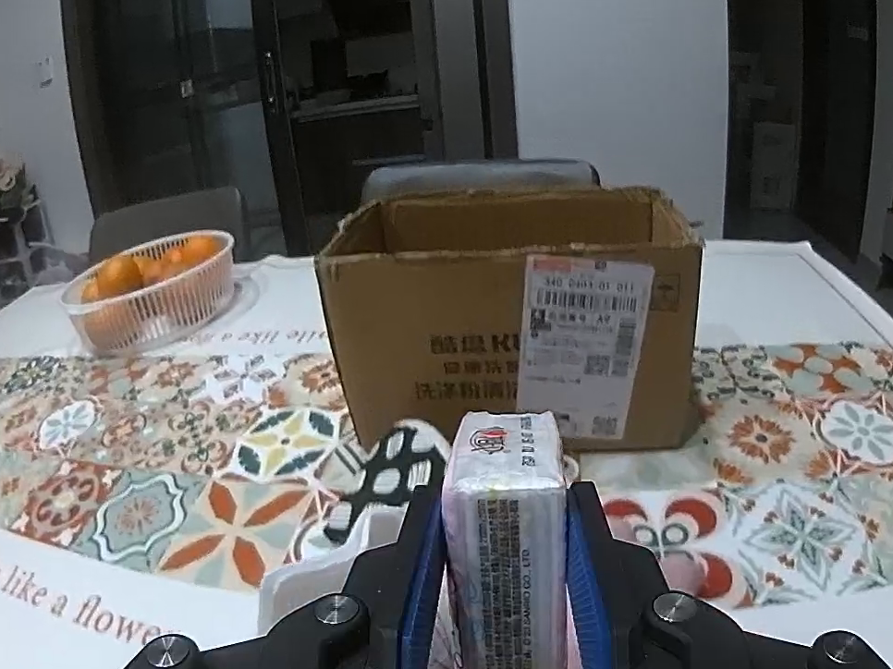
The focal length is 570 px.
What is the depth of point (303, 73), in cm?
335.2
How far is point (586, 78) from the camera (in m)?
1.37
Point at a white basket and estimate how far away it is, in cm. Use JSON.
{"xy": [161, 311], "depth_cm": 57.8}
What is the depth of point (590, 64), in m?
1.35
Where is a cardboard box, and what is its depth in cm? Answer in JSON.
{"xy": [423, 283], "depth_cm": 32.9}
